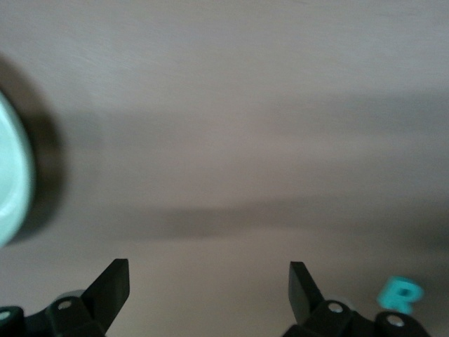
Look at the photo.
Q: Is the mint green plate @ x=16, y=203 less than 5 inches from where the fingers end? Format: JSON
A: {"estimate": false}
